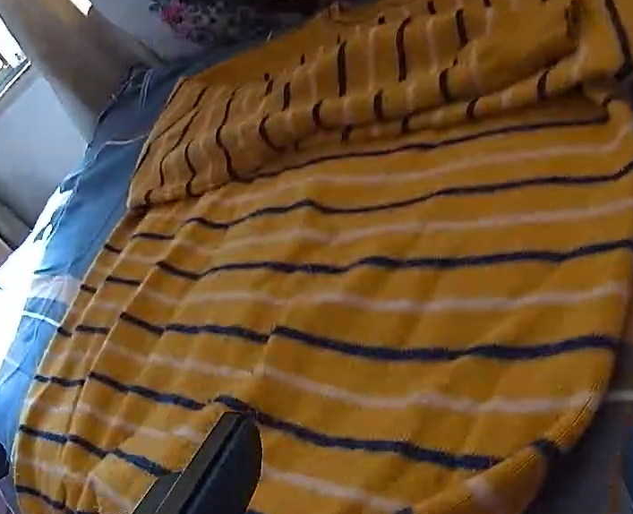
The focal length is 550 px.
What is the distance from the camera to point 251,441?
11.1 centimetres

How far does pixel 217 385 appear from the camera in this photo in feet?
0.80

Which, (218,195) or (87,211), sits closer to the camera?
(218,195)

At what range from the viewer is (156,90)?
649 millimetres

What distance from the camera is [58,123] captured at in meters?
1.06

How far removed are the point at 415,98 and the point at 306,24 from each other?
0.841 feet

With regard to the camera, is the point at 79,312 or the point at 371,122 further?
the point at 79,312

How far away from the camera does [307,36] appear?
47.9 centimetres

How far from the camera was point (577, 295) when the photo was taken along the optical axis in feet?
0.56

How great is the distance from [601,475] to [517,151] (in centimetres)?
15.4

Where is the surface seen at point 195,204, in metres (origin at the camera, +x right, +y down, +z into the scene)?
(-0.090, -0.038, 0.400)

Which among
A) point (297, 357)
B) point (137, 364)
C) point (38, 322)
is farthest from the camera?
point (38, 322)

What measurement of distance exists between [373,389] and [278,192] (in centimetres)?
15.9

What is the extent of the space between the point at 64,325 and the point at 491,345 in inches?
13.21

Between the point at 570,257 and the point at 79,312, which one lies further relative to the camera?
the point at 79,312

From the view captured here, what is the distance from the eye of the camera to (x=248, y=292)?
0.27 metres

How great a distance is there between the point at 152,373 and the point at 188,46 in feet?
1.46

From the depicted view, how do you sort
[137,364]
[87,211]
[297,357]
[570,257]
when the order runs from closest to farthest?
[570,257] → [297,357] → [137,364] → [87,211]

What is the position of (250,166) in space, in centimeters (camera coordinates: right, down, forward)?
(-4.6, -6.1, 37.1)

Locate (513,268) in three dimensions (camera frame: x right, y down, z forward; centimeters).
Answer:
(7.3, 0.4, 19.7)

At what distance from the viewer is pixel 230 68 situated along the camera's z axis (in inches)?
20.27

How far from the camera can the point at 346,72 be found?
0.33 metres

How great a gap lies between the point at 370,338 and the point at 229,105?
26.5 centimetres
